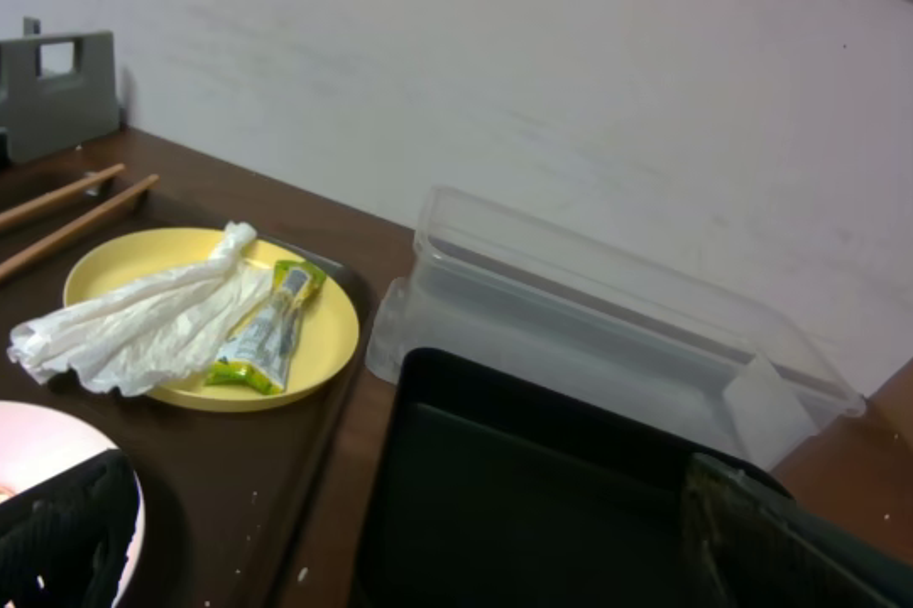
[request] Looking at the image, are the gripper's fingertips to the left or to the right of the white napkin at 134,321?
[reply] right
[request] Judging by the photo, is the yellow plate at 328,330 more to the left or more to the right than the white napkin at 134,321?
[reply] right
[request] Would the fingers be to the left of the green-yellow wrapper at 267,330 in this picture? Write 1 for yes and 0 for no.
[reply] 0
